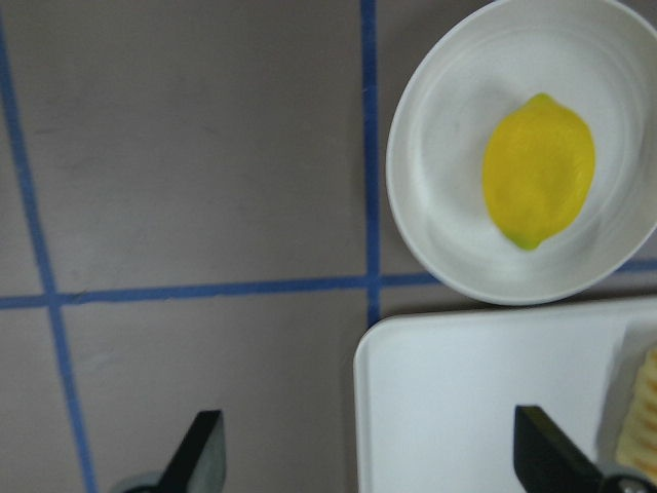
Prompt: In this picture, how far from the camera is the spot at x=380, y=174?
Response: 331 mm

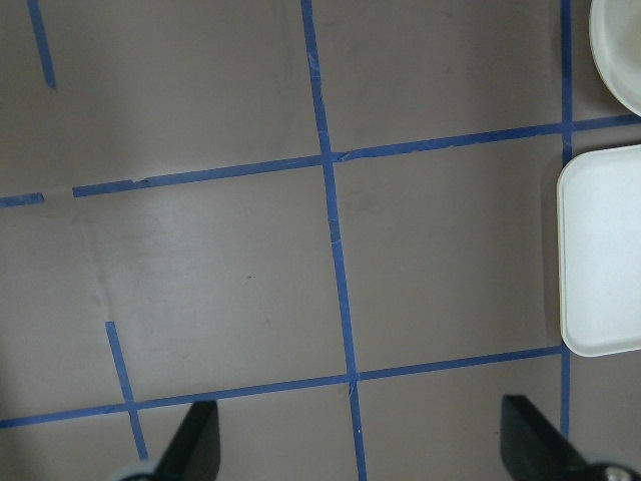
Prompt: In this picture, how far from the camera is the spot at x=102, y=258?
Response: 469 mm

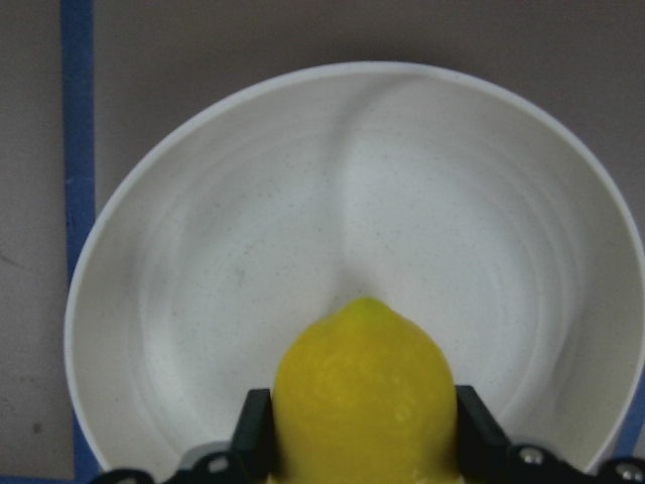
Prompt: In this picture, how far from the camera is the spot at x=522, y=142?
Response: 149 mm

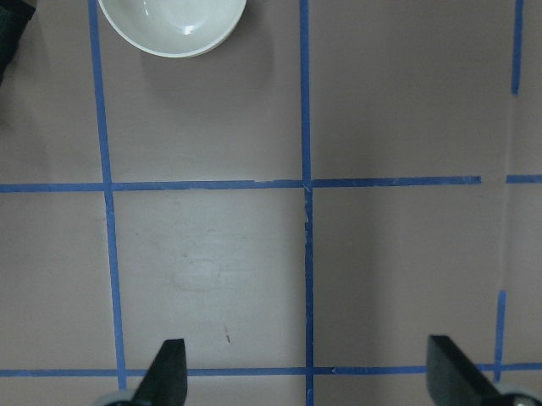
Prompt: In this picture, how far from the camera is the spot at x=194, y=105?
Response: 456 mm

